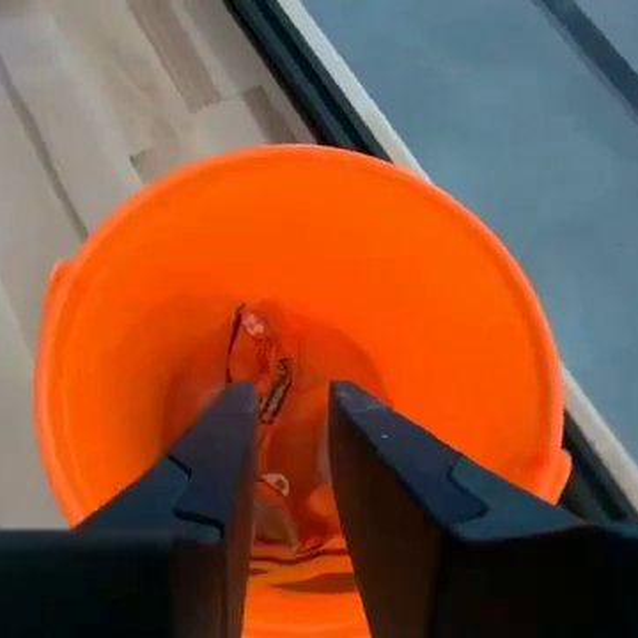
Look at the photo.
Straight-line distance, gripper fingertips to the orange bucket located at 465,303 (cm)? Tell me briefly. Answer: About 10.1 cm.
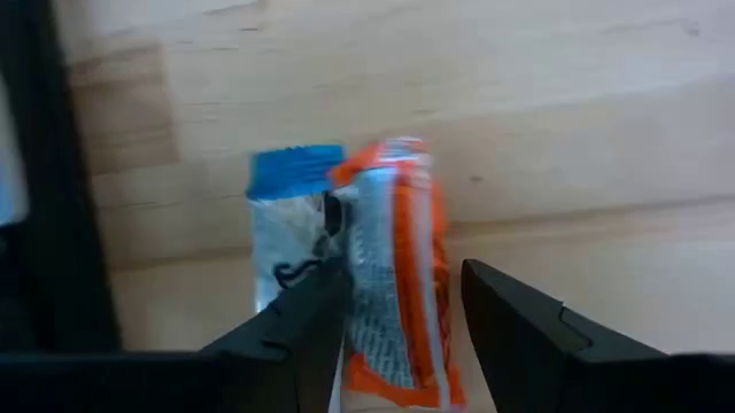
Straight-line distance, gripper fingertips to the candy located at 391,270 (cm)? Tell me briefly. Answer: About 2.3 cm.
